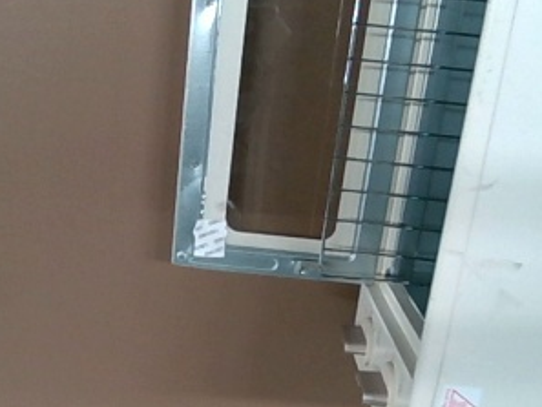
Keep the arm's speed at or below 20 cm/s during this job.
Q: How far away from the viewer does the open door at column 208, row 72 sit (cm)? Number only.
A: 52.5
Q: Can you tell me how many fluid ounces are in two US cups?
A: 16 fluid ounces
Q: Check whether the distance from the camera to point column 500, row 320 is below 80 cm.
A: yep
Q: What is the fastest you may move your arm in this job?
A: You may move your arm at up to 20 cm/s.
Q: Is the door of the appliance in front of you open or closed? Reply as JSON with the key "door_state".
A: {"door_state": "open"}
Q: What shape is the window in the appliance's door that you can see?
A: The window is a rectangle with rounded corners.
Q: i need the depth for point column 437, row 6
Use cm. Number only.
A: 48.8
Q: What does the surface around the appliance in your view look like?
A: It is a plain, smooth brown surface.
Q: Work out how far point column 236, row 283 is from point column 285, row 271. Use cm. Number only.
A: 6.7
